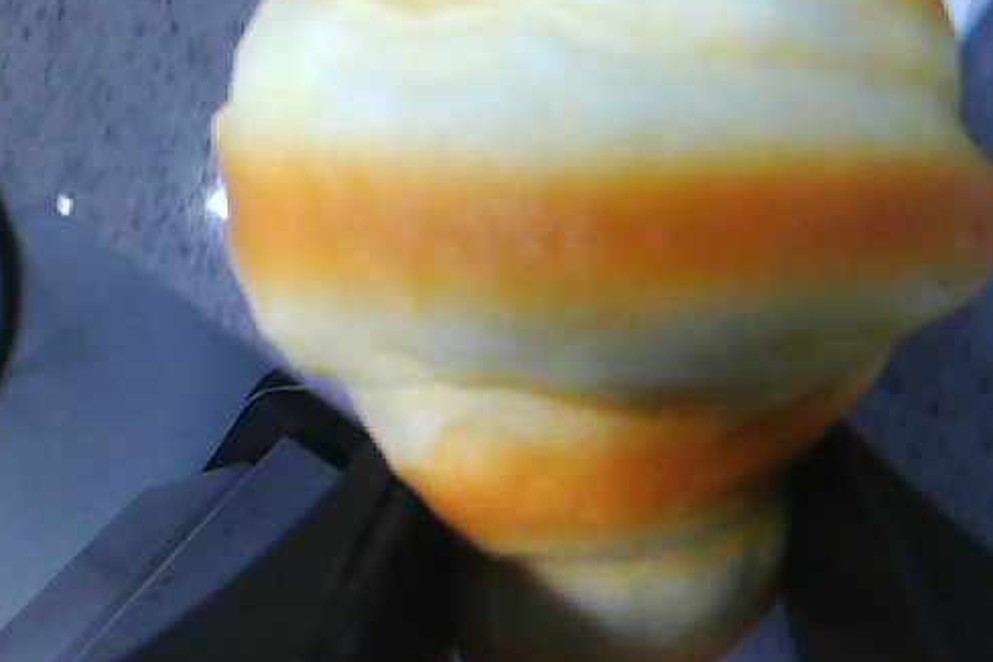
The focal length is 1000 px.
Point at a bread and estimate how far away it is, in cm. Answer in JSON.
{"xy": [604, 171], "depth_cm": 7.2}
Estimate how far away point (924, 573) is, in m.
0.076
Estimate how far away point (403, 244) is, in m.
0.075
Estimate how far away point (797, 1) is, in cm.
7.8
